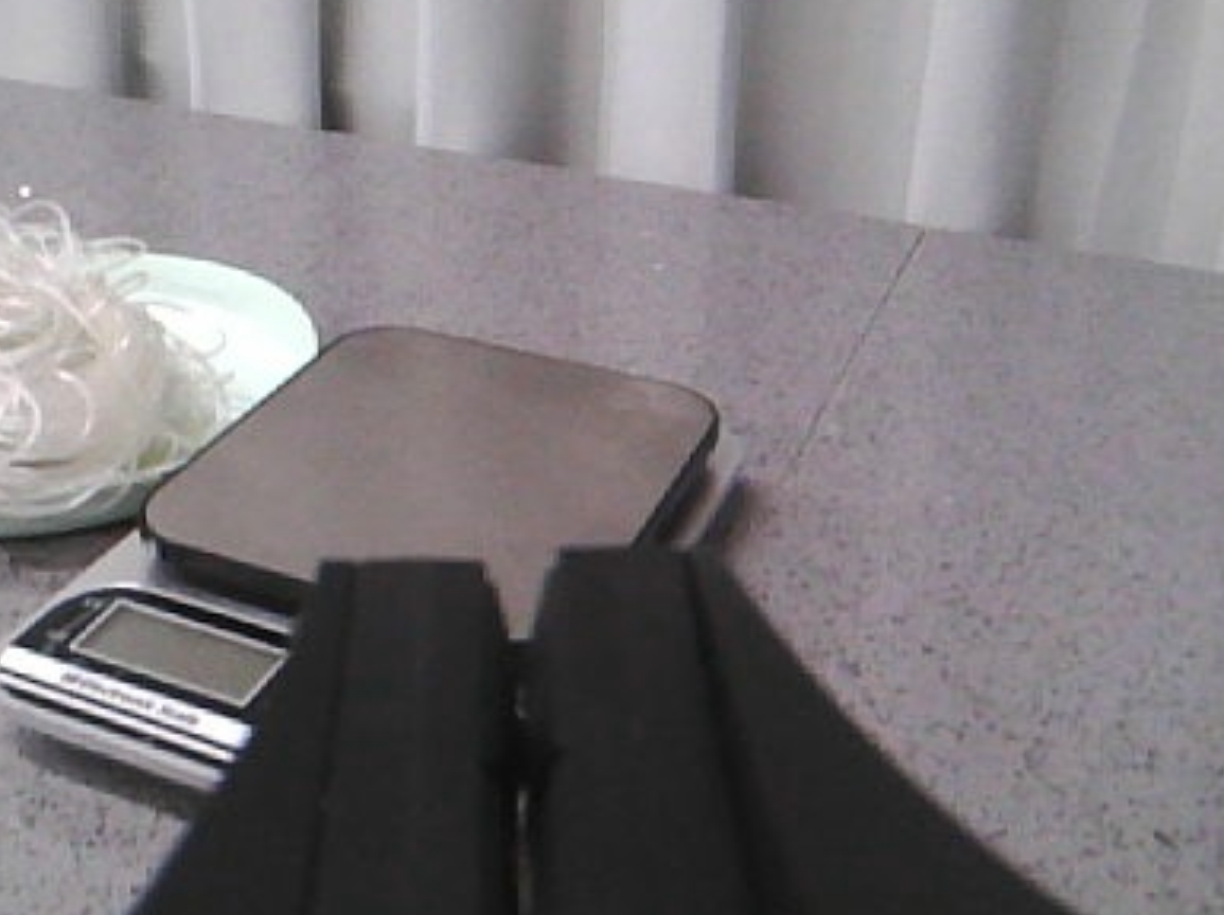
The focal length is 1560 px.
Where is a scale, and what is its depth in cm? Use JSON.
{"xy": [418, 443], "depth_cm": 47.9}
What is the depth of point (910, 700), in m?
0.429
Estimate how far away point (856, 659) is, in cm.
44.4
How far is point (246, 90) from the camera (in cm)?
87.5
